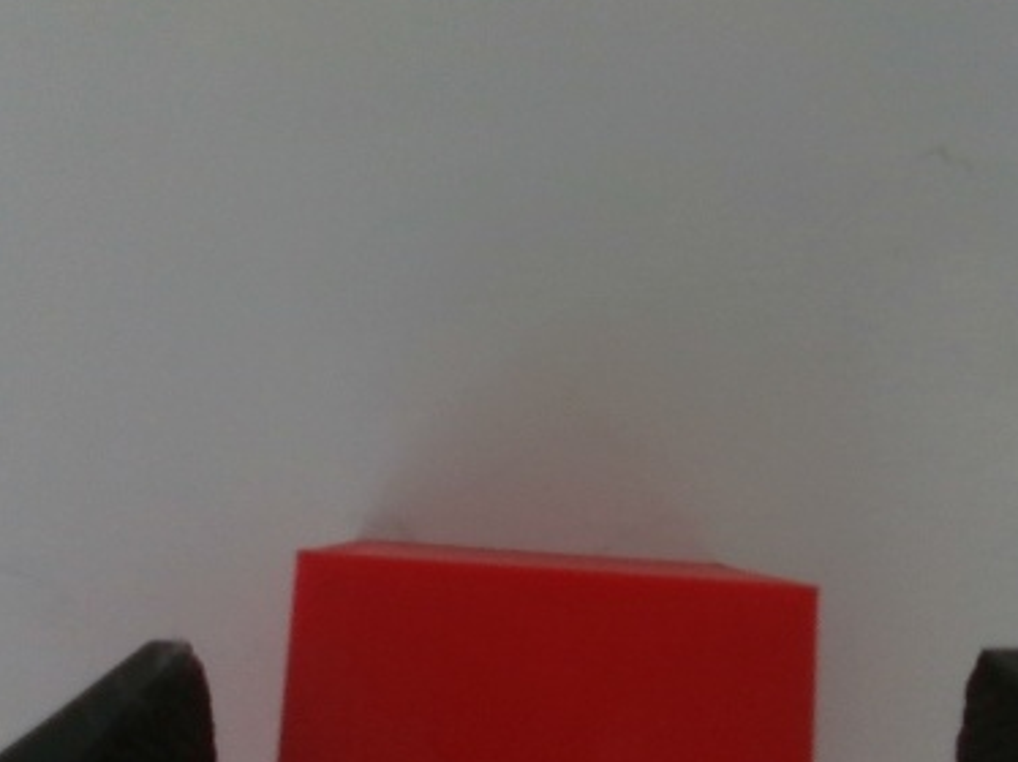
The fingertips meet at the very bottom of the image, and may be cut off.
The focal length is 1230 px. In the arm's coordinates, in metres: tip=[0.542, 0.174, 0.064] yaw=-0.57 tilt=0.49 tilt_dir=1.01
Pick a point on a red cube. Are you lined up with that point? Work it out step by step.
Red cube: pixel (548, 744)
Spot straight below the gripper: (589, 731)
Offset right in the image: about -0.004 m
Offset up in the image: about -0.001 m
Image right, in the arm's axes = (cos(yaw), sin(yaw)) = (cos(-0.57), sin(-0.57)) = (0.842, -0.540)
Image up, in the arm's axes = (-sin(yaw), cos(yaw)) = (0.540, 0.842)
Move = offset right * image right + offset up * image up = -0.004 * (0.842, -0.540) + (-0.001) * (0.540, 0.842) = (-0.004, 0.001) m
Goal = tip + move = (0.542, 0.174) + (-0.004, 0.001) = (0.538, 0.175) m
Length of the move = sqrt((-0.004)^2 + 0.001^2) = 0.004 m
Lined up (within 0.02 m)? 0.004 < 0.02, so yes
